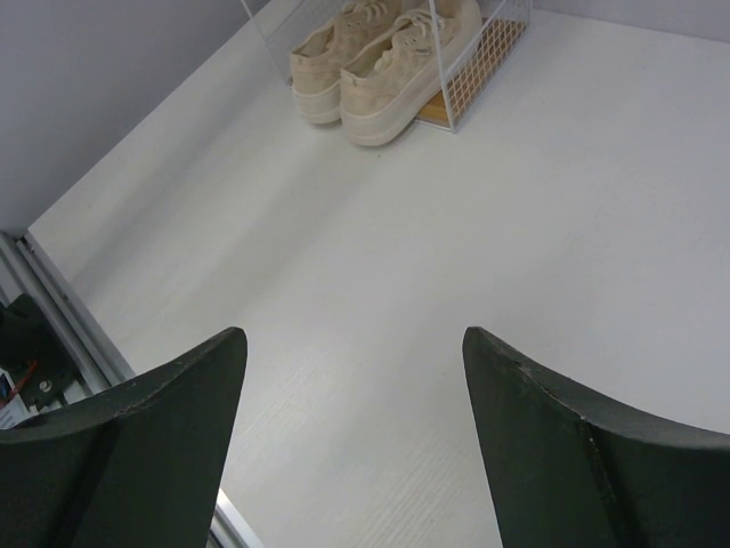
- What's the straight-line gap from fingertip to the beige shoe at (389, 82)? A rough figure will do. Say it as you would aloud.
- forty-five centimetres
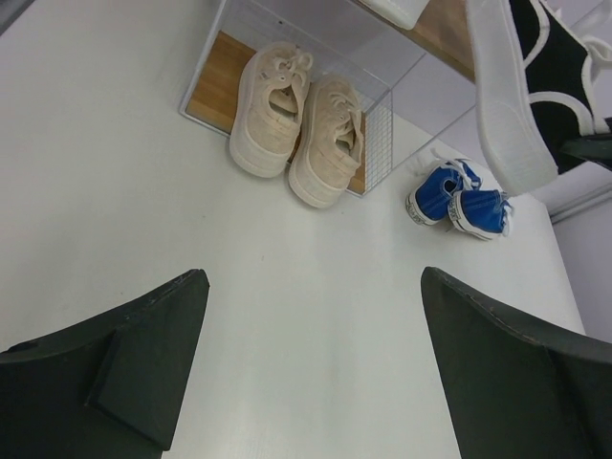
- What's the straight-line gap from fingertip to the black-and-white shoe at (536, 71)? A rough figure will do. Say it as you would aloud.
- twenty-five centimetres
